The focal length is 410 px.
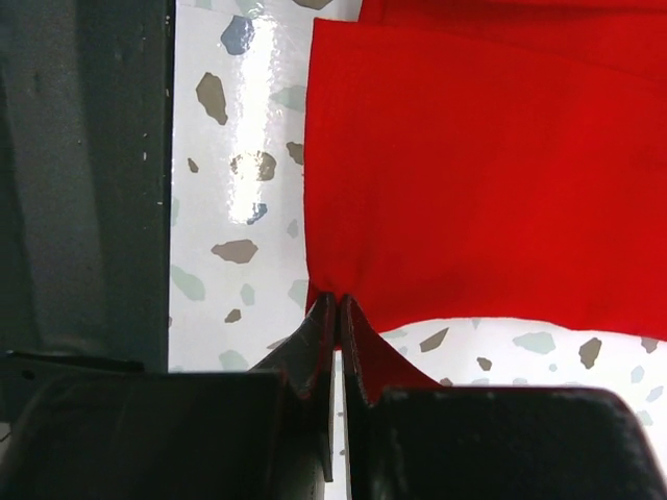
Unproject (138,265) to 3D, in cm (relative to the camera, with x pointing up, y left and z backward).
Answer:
(-0.4, 9.5, -19.0)

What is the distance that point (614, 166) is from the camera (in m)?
0.164

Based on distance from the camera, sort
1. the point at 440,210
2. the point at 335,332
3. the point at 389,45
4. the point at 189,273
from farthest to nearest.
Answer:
1. the point at 189,273
2. the point at 440,210
3. the point at 389,45
4. the point at 335,332

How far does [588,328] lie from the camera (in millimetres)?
197

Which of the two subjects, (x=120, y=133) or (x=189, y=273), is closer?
(x=120, y=133)

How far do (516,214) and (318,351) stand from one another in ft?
0.387

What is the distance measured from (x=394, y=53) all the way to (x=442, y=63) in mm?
18

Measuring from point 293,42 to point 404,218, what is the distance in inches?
3.20

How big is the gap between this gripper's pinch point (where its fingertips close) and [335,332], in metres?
0.040

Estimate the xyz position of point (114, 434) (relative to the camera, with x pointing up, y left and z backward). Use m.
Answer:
(-0.014, 0.018, -0.031)

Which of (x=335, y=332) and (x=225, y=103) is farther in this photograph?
(x=225, y=103)

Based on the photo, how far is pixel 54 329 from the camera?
20.3 centimetres

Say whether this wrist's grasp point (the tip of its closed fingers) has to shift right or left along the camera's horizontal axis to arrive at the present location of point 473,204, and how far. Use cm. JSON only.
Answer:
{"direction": "right", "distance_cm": 5.6}

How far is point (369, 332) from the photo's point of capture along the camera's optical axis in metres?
0.106

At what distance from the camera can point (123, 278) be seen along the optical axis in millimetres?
193

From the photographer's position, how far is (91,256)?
18.8 centimetres

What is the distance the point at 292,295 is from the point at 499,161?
4.31 inches

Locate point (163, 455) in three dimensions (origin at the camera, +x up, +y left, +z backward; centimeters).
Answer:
(-1.5, 1.3, -3.0)

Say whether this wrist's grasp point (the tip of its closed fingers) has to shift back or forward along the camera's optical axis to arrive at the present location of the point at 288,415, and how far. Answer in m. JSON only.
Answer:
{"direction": "back", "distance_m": 0.106}

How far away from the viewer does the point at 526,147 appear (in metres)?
0.160

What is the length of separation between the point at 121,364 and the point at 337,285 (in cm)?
12.5

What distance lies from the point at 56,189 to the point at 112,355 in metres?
0.089

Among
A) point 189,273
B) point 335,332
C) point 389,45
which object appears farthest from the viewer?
point 189,273

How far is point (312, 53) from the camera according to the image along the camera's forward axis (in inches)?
6.04

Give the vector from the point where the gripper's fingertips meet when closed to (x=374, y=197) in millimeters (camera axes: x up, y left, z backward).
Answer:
(42, -15, -20)

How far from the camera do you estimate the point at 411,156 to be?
0.534ft
